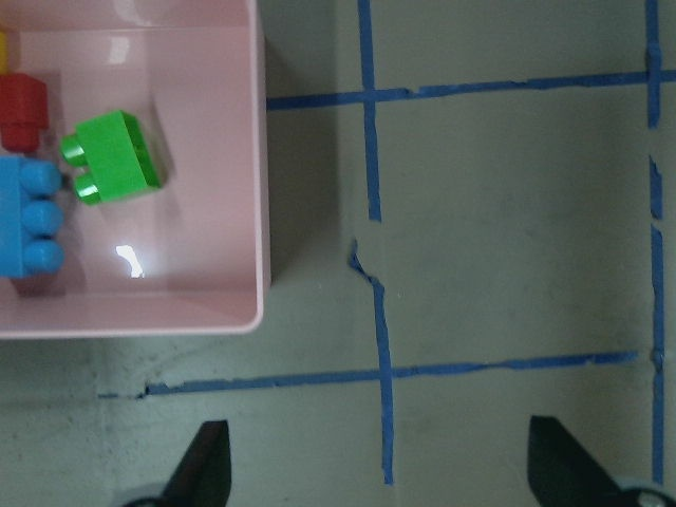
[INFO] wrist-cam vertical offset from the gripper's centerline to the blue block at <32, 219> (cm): 6.5 up
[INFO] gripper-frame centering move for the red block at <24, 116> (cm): 25.9 left, 14.4 up
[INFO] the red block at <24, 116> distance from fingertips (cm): 37.8
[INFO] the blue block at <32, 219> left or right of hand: left
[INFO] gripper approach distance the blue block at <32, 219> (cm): 22.9
